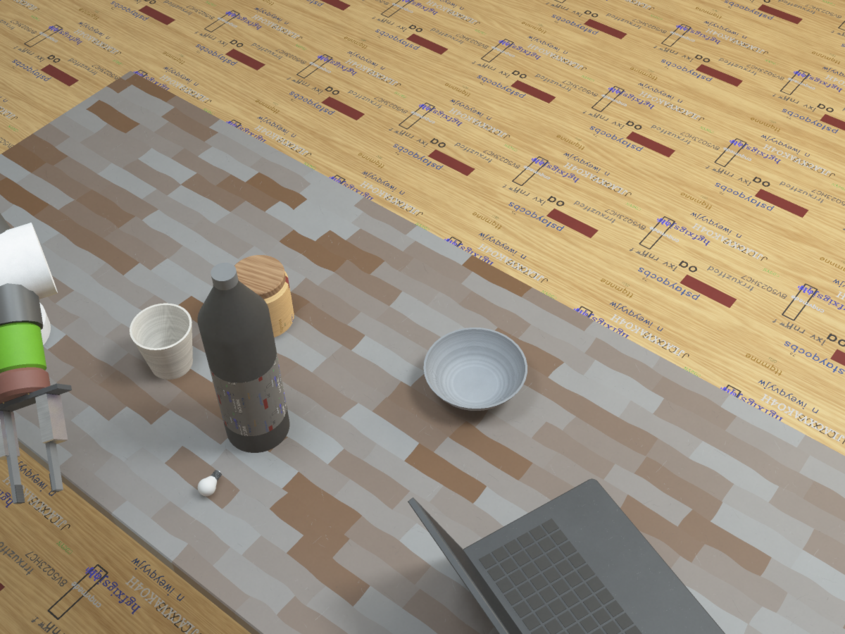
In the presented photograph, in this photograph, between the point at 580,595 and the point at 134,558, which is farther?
the point at 134,558

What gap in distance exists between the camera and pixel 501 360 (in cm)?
158.1

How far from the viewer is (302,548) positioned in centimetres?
140.2

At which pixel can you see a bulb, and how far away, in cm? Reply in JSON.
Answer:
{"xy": [209, 484], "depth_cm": 144.2}

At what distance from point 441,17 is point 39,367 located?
2483 millimetres

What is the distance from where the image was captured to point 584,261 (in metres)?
2.720

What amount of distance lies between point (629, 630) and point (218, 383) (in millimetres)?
589

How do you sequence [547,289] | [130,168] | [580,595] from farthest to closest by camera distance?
[547,289] → [130,168] → [580,595]

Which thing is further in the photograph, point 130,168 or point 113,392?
point 130,168

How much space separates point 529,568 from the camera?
4.474 feet

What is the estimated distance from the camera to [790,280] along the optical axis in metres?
2.665

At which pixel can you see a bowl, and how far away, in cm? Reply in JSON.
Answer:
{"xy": [475, 368], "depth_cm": 158.4}

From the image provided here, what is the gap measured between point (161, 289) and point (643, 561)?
0.832 metres

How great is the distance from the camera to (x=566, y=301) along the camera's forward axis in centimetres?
263.3

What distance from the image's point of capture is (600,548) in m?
1.381

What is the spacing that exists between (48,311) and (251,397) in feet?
1.497

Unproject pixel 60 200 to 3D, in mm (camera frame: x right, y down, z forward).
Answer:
(-605, -195, 1842)

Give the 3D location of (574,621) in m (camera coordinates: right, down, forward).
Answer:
(0.182, 0.364, 1.316)

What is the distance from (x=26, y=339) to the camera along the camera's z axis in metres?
1.190
